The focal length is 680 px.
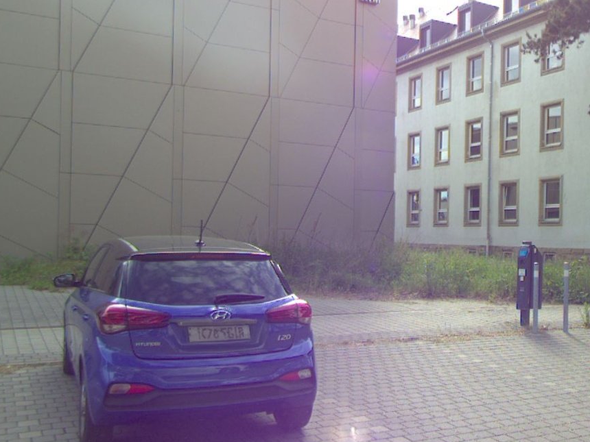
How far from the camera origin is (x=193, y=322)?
15.3ft

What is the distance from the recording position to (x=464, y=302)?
13389 millimetres

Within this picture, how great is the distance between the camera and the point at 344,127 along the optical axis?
20.5 metres

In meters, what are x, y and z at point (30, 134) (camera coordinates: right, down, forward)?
(-6.28, -2.00, 17.20)

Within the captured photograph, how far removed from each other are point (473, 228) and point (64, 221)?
2381cm

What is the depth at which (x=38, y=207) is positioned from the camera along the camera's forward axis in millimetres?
17286

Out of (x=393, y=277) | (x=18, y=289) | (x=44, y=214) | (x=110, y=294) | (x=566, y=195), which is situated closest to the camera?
(x=110, y=294)

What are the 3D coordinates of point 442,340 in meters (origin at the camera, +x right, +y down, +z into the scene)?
(2.07, 1.60, 9.26)

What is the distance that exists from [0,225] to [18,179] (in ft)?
3.69

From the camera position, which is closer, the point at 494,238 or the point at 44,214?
the point at 44,214

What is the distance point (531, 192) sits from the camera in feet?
104

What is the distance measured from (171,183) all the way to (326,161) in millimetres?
4643

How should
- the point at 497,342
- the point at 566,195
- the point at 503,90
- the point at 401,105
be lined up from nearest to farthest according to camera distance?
1. the point at 497,342
2. the point at 566,195
3. the point at 503,90
4. the point at 401,105

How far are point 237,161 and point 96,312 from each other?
14589 mm

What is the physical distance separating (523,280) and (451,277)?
4.46m

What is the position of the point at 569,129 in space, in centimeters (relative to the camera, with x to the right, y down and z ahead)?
(1245, -403, 2951)

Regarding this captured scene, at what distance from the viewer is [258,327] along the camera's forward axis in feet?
16.2

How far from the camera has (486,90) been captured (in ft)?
115

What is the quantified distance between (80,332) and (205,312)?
0.84 m

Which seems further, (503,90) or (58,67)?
(503,90)

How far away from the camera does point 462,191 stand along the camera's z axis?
3672cm

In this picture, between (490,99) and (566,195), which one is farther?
(490,99)

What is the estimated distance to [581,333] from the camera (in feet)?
32.8
